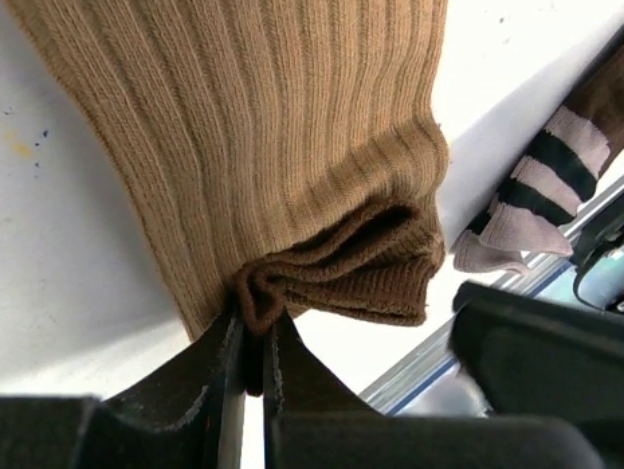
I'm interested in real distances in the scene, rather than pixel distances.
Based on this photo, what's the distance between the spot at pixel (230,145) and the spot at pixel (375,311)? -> 0.067 m
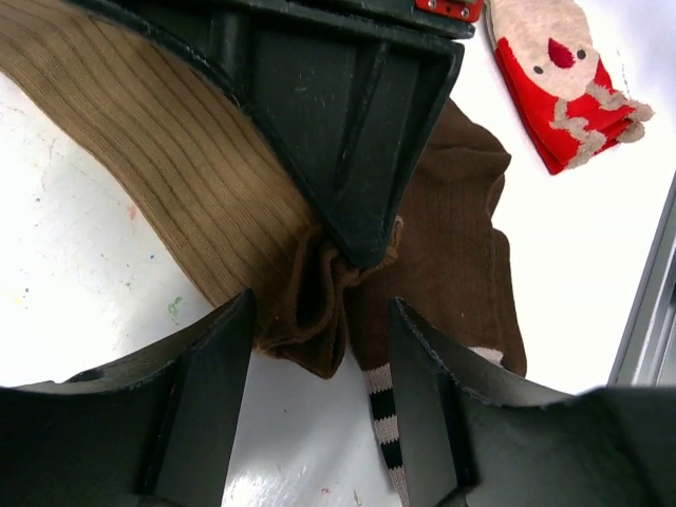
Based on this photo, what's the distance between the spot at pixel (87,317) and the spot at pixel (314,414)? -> 0.093 m
